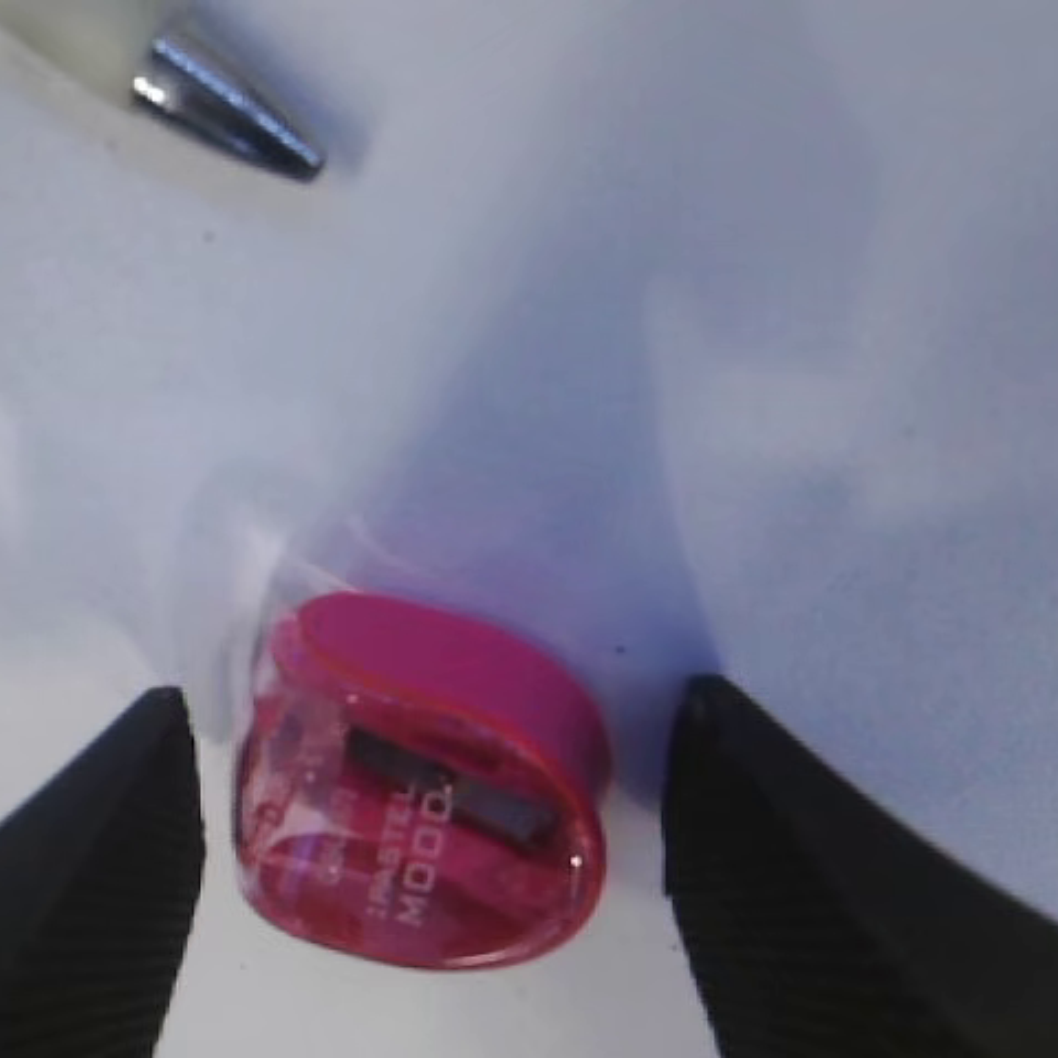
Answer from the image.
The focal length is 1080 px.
1. The pencil sharpener near x=426, y=759 — how wide is it in reality?
Approximately 4.0 cm
2. For this image, determine the depth of the pencil sharpener near x=426, y=759.
Approximately 11.0 cm
